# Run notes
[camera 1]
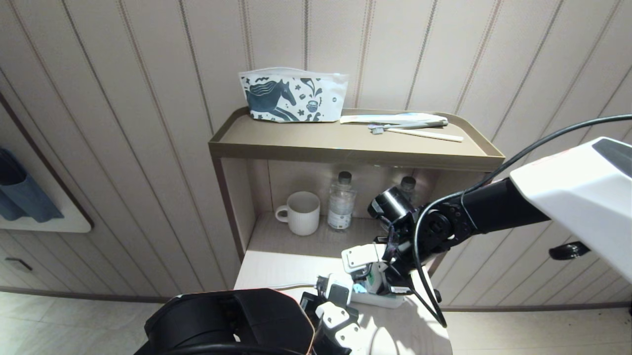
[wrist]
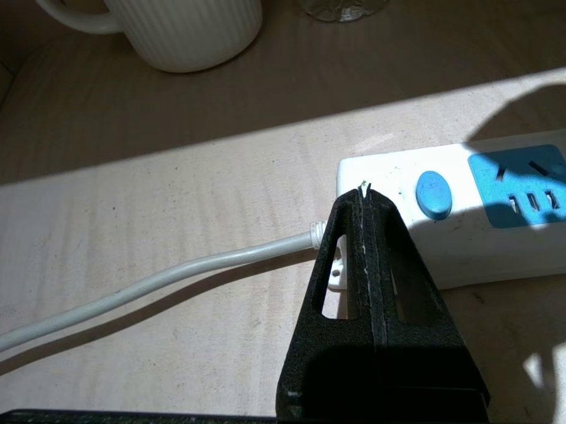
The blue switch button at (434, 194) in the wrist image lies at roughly 0.132 metres from the camera.
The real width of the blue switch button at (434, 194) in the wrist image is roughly 0.012 metres.
